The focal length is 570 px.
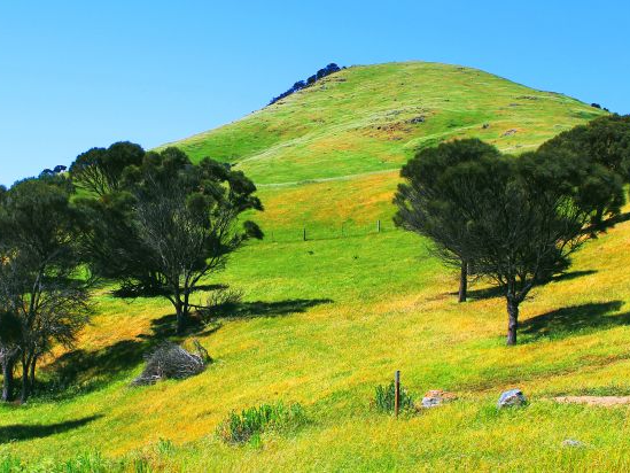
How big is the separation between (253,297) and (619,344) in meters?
32.3

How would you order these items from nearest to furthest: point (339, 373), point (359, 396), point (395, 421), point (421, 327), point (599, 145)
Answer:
point (395, 421) → point (359, 396) → point (339, 373) → point (421, 327) → point (599, 145)

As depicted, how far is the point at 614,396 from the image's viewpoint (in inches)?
625

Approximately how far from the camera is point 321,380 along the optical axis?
25.4m

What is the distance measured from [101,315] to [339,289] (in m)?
21.7

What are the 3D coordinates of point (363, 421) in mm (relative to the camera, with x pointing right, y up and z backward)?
(1361, -5238, -16154)

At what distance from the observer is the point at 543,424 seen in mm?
12915

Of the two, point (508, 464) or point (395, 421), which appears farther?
point (395, 421)

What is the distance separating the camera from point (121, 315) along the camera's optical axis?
51.0 m

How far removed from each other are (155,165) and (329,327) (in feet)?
76.0

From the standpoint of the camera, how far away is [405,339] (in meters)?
31.4

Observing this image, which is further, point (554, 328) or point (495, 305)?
point (495, 305)

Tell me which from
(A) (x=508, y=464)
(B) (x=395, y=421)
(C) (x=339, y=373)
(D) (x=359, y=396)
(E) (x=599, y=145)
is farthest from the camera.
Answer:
(E) (x=599, y=145)

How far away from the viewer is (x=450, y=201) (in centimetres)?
2938

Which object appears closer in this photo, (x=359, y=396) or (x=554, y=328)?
(x=359, y=396)

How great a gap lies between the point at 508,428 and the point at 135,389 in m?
25.1

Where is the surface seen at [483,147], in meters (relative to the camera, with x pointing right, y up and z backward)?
(11.86, 6.25, -40.27)

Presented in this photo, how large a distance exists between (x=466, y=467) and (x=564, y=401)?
6630mm

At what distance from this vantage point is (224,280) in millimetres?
58979

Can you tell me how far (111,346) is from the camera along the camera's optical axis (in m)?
43.7

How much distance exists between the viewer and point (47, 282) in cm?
4154

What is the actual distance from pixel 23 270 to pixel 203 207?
13212mm

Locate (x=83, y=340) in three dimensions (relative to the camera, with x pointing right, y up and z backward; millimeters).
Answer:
(-19003, -8513, -46641)
